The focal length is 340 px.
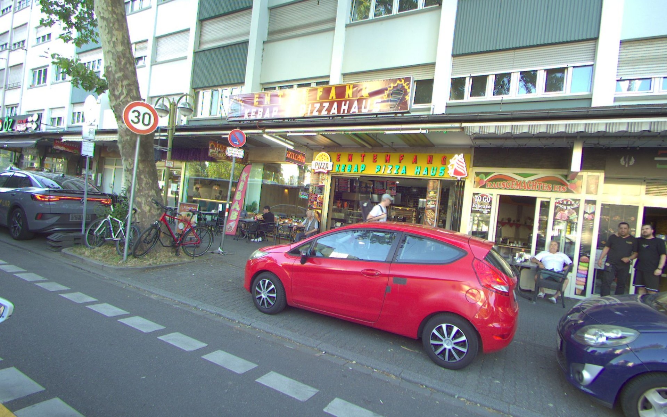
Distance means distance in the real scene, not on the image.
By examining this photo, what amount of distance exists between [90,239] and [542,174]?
34.9ft

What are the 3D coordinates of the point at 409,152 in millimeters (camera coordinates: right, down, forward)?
(2157, -1835, 9973)

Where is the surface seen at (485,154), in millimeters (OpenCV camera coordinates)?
(3923, -1579, 8916)

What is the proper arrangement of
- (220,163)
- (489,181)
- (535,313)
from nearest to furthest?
(535,313)
(489,181)
(220,163)

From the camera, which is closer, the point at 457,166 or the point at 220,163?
the point at 457,166

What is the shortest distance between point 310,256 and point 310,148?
7705 millimetres

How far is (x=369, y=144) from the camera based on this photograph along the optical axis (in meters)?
10.1

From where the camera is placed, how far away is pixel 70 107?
19972 mm

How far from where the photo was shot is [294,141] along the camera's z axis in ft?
36.4

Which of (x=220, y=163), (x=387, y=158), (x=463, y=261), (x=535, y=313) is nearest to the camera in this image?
(x=463, y=261)

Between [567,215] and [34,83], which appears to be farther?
[34,83]

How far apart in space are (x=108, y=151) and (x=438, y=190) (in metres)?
15.1

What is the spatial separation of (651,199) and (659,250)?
168 cm

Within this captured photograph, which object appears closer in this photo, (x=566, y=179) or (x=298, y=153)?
(x=566, y=179)

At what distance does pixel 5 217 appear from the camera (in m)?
8.18

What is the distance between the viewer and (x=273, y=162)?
12.4m

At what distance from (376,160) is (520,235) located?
272 inches

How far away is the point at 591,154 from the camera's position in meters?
7.82

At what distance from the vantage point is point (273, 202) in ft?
45.5

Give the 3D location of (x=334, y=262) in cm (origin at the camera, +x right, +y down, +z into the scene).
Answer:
(-1, 55, 439)

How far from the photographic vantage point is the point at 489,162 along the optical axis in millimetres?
8862

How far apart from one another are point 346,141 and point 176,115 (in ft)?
16.8

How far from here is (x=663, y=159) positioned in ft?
23.7
